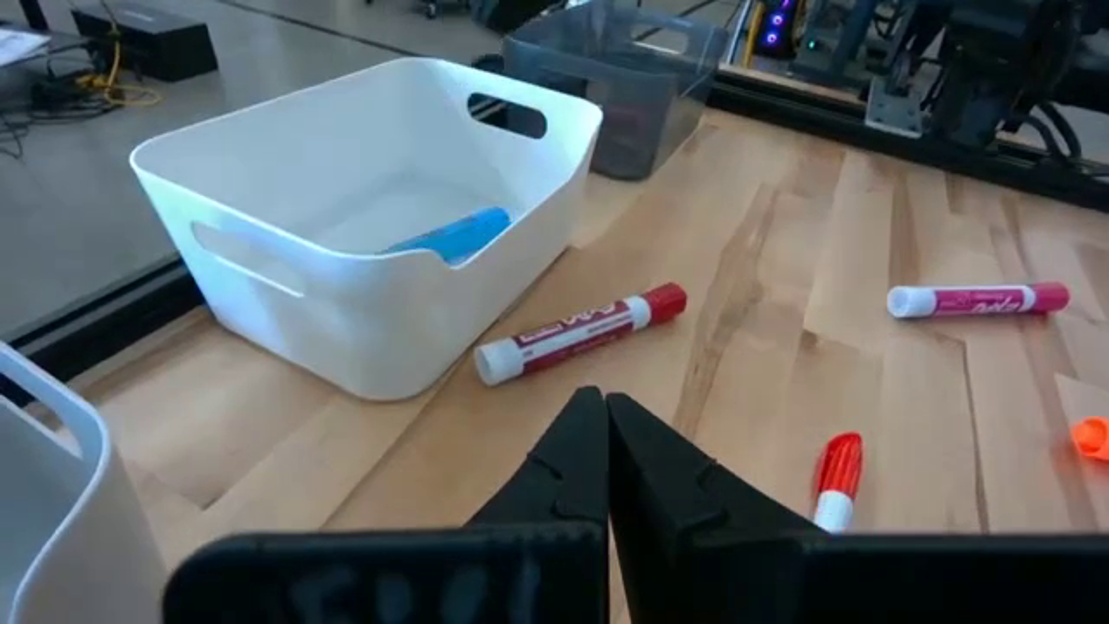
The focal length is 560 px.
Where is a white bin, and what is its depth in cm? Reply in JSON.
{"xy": [298, 182], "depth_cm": 30.2}
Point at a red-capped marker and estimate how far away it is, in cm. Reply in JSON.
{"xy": [841, 460], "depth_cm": 23.0}
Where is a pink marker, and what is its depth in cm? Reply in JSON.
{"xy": [914, 302], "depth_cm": 31.8}
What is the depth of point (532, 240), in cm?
28.2
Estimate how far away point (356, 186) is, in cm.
33.8
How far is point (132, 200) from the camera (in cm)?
183.7
